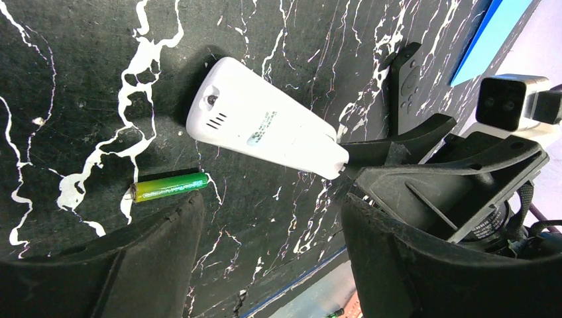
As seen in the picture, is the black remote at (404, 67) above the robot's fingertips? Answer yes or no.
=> yes
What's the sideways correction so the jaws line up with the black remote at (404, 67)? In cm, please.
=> right: 12.4 centimetres
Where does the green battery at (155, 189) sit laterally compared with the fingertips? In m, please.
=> left: 0.063 metres
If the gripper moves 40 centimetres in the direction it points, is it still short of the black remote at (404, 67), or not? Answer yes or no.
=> no
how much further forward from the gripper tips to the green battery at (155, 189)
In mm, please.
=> approx. 6 millimetres
